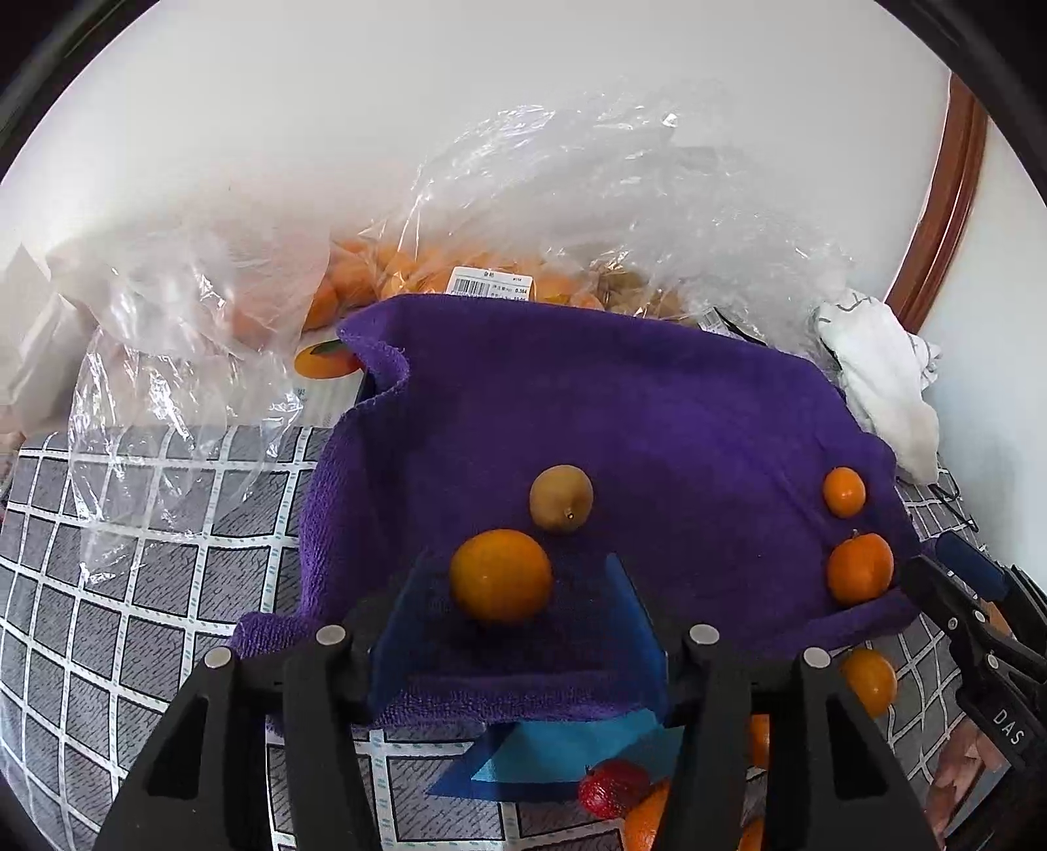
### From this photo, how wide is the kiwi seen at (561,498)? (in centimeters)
around 2.6 cm

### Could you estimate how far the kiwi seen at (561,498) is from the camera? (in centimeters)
around 15.4 cm

